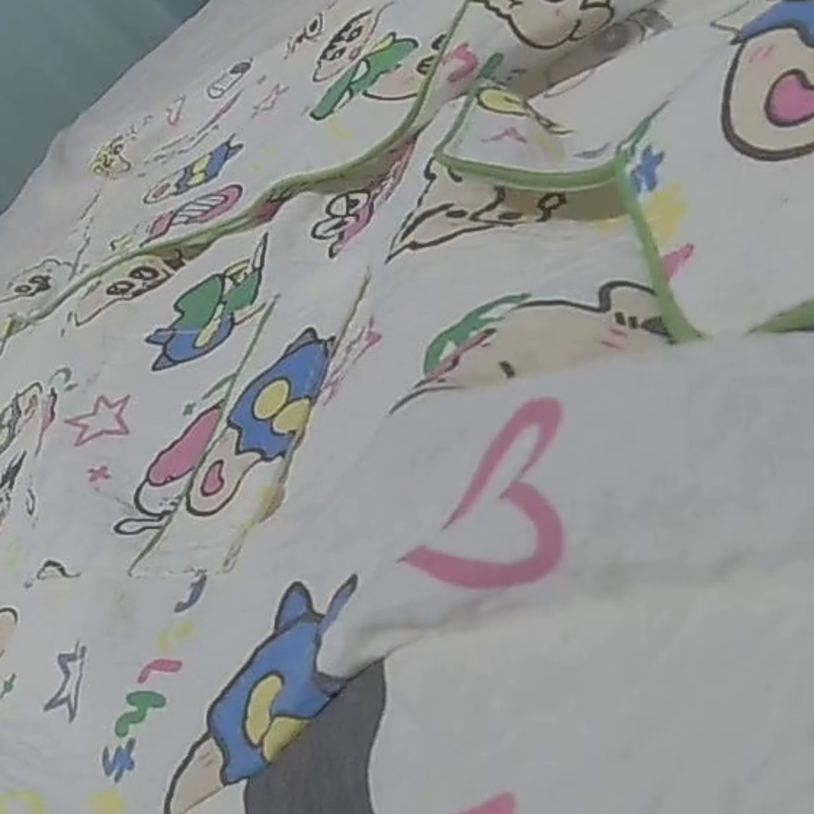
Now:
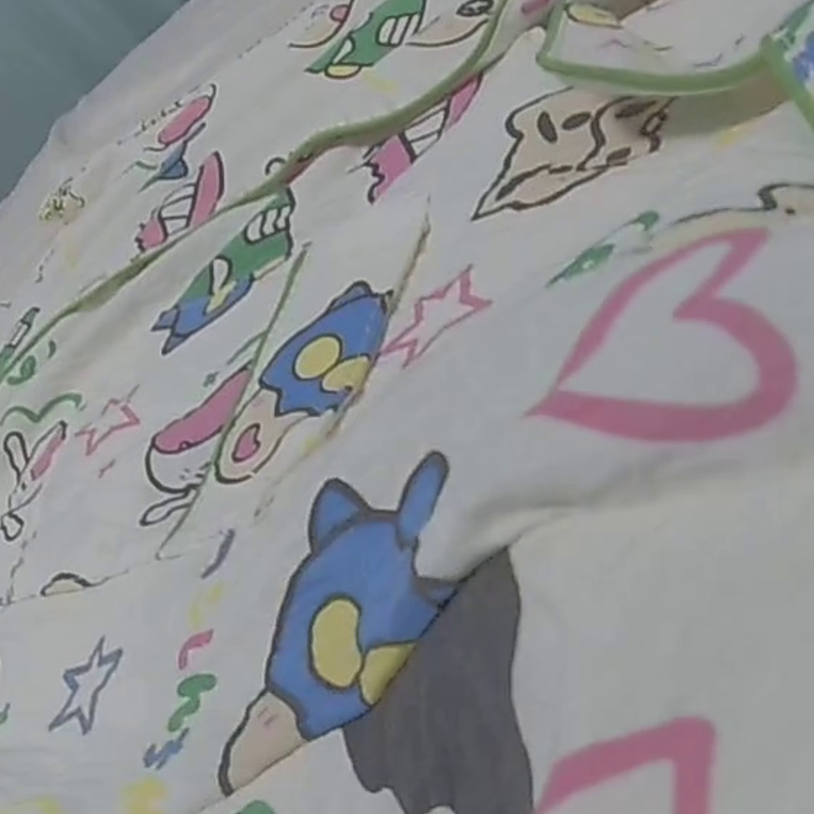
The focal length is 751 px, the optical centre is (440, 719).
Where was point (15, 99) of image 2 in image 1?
[20, 111]
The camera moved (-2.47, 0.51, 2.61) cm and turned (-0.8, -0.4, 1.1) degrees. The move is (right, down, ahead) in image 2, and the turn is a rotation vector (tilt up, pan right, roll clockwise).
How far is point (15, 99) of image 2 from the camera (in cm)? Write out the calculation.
In image 1: (20, 111)
Lens distortion: too large to triangulate
Depth by eye ≈ 132.0 cm
